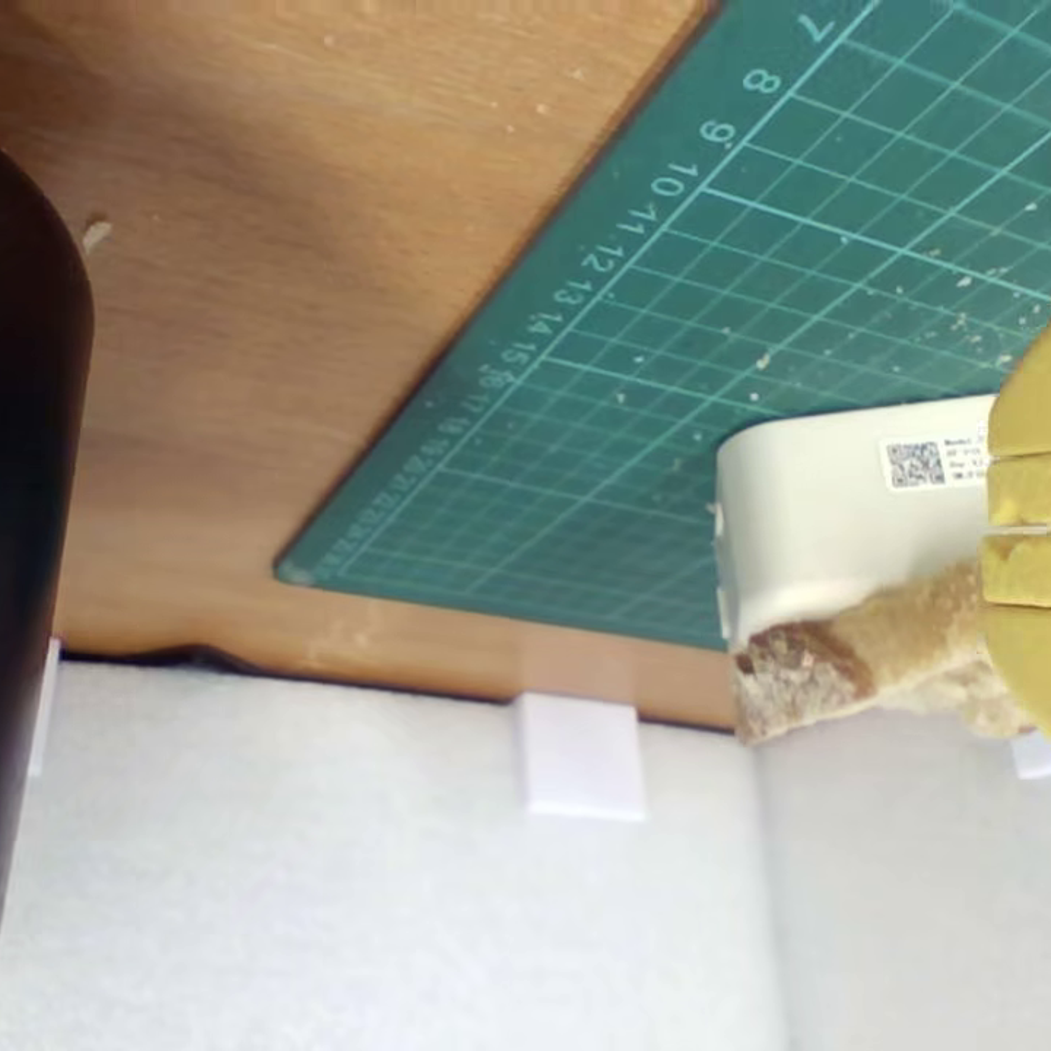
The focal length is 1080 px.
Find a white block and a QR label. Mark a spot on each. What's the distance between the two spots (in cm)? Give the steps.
White block: at (581, 756), depth ≈ 62.4 cm
QR label: at (924, 462), depth ≈ 31.4 cm
Gap in the image plane ≈ 14.8 cm
Depth gap = 62.4 - 31.4 = 31.0 cm
Straight-line distance = √(gap in the image plane² + depth gap²) = √(14.8² + 31.0²) = 34.4 cm
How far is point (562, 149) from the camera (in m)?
0.238
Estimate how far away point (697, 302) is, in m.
0.280
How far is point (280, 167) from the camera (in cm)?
24.3
